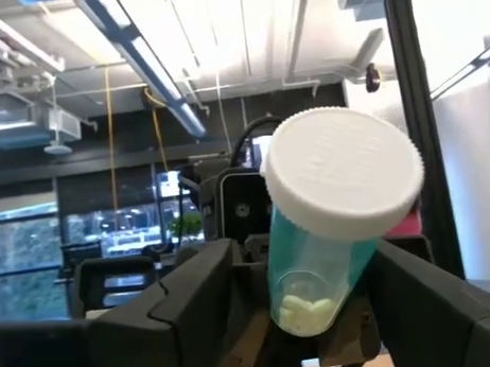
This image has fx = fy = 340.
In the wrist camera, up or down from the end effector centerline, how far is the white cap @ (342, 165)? 4.2 cm up
